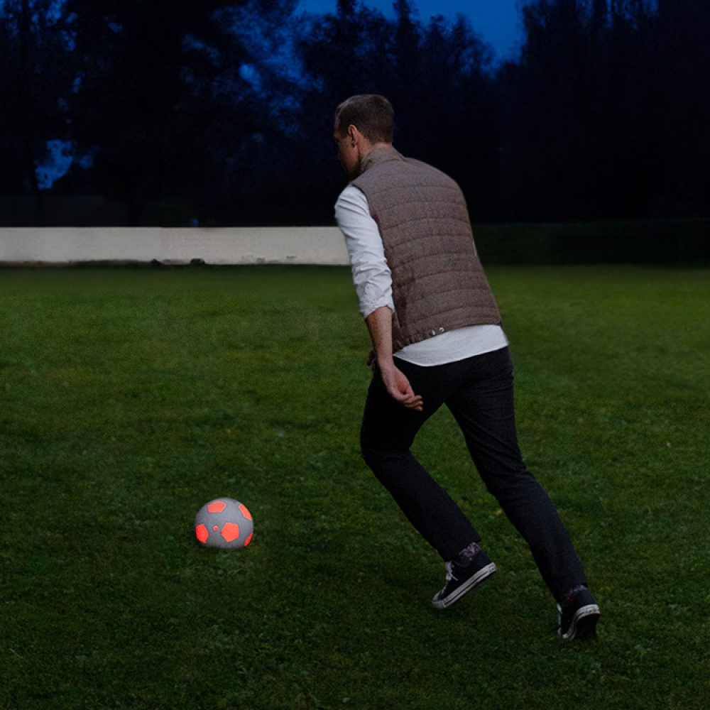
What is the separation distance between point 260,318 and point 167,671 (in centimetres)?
1100

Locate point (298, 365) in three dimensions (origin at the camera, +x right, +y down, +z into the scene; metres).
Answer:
(-0.60, 0.11, 10.93)

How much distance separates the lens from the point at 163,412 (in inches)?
340

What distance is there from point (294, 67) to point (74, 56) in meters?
7.53

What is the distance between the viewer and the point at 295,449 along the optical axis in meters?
7.38

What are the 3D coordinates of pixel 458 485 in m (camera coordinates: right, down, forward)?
(0.64, 0.81, 6.38)

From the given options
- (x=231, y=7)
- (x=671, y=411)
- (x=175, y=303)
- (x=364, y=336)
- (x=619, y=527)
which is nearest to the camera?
(x=619, y=527)

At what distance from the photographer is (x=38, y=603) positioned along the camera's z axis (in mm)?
4430

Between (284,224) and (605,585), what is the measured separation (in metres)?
29.2

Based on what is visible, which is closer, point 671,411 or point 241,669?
point 241,669

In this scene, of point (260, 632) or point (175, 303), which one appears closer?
point (260, 632)

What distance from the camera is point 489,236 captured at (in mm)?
31672

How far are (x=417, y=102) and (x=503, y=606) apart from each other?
33396 mm

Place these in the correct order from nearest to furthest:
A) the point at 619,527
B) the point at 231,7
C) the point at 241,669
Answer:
the point at 241,669 → the point at 619,527 → the point at 231,7

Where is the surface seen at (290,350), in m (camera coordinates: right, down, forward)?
(-0.75, -0.05, 11.90)

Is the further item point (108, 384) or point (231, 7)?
point (231, 7)

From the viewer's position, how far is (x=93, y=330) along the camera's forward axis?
13.3 metres

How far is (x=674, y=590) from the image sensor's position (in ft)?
15.1

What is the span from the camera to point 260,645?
396 centimetres

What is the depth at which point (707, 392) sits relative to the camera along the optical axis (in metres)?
9.41

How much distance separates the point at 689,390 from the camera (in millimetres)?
9492

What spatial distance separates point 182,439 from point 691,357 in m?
6.36

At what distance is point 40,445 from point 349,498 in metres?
2.67
